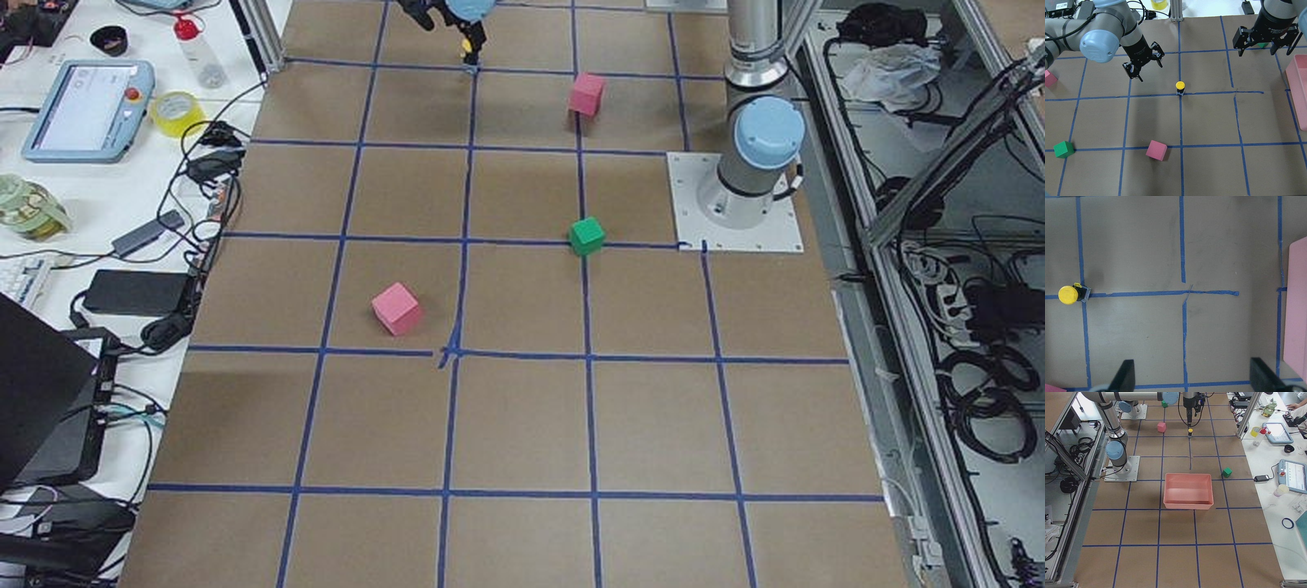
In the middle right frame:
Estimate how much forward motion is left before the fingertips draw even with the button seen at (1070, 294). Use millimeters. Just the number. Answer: 221
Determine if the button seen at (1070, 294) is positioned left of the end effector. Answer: yes
